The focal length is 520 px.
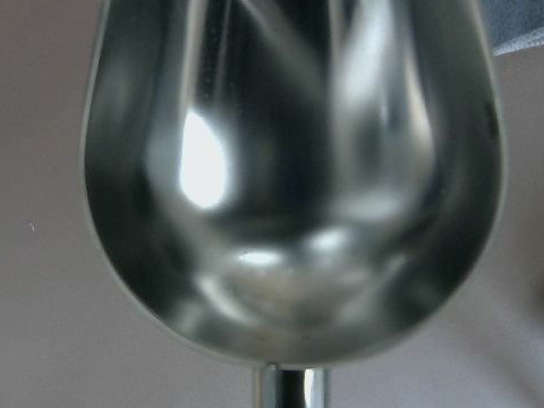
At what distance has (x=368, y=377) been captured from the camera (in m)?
0.42

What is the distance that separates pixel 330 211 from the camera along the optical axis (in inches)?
3.88

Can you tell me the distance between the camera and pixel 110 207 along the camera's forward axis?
0.321ft

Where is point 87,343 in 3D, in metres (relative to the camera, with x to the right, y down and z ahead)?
(-0.130, 0.099, 0.363)

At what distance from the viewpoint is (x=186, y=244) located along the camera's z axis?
0.314 feet

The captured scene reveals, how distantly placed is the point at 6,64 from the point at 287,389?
29.9 cm

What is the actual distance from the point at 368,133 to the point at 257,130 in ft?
0.07

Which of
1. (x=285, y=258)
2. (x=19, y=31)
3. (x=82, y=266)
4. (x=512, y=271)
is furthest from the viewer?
(x=512, y=271)

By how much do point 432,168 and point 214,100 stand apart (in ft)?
0.15

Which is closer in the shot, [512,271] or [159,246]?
[159,246]

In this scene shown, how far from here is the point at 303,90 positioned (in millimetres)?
106

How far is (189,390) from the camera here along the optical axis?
1.274 ft

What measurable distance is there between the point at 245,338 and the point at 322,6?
74 mm

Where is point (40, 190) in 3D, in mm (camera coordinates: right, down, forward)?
(-150, -8, 331)

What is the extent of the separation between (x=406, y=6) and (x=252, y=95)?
0.05 meters

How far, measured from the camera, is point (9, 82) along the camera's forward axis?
0.31m

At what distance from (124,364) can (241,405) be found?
96 mm

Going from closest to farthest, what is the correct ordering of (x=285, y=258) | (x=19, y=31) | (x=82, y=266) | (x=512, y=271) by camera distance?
(x=285, y=258) → (x=19, y=31) → (x=82, y=266) → (x=512, y=271)

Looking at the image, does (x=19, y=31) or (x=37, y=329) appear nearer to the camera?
(x=19, y=31)

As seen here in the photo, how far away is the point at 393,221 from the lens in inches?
3.96

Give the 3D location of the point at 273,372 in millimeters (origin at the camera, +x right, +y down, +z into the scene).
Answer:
(0, 28, 88)

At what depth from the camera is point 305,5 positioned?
0.381ft

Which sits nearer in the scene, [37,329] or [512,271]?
[37,329]
